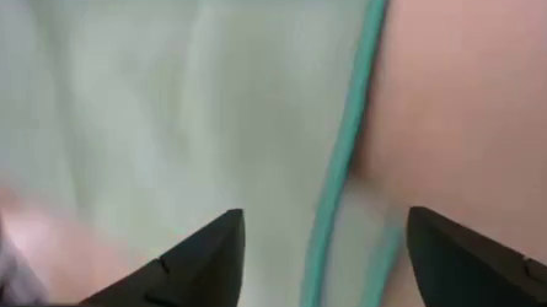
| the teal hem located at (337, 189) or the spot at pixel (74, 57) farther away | the spot at pixel (74, 57) |
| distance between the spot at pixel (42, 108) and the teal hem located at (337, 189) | 10 inches |
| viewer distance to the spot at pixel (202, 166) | 8 inches |
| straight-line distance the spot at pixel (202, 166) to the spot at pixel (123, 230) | 4 inches |
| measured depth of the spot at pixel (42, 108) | 13 inches |
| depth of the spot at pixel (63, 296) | 15 inches |
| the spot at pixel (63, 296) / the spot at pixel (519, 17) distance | 16 inches |
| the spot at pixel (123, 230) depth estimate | 11 inches |
